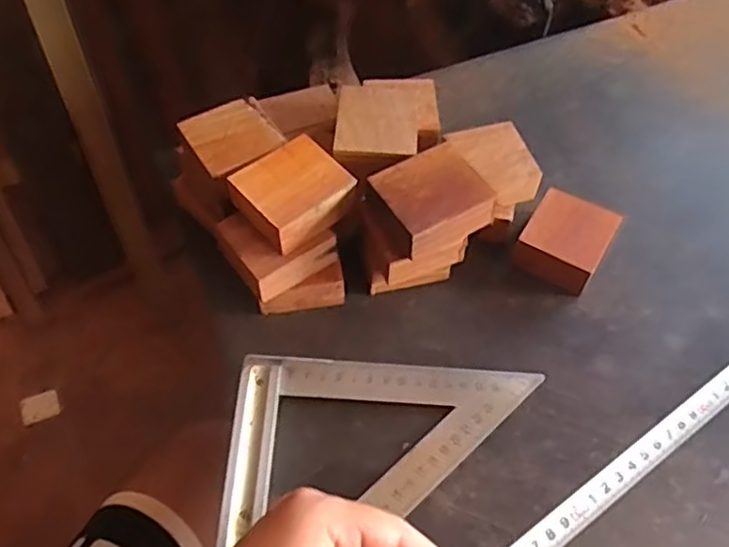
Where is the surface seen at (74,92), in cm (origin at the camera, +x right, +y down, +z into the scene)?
(-45.2, -28.2, 102.6)

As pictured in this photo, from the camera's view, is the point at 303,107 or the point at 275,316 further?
the point at 303,107

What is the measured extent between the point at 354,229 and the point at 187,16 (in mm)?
980

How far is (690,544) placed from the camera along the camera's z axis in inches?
14.82

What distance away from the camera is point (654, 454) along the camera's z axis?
350 mm

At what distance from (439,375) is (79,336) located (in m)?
1.128

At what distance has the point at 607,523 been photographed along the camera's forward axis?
0.382m

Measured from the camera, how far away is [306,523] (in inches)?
11.24

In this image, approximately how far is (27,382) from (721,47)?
1.295m

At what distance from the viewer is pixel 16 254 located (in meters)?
1.384

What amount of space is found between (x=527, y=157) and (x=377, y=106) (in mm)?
112

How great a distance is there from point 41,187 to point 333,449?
1.280 m

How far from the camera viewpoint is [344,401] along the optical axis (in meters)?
0.420

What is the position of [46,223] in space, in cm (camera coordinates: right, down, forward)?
(-72.5, -11.4, 150.0)

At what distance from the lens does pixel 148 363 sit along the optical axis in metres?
1.351

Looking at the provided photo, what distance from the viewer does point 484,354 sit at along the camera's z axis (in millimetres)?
441

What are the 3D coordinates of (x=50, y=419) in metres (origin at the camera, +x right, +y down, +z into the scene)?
(-0.620, 0.288, 1.296)

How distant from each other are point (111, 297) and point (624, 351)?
117.9 centimetres

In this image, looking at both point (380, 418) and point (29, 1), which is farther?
point (29, 1)

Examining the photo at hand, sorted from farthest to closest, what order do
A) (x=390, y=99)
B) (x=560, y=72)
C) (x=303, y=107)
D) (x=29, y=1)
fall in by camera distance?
(x=29, y=1) > (x=560, y=72) > (x=303, y=107) > (x=390, y=99)

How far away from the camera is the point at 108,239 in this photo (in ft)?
5.258

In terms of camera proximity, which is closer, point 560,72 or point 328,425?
point 328,425

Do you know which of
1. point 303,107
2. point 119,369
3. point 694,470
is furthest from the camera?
point 119,369
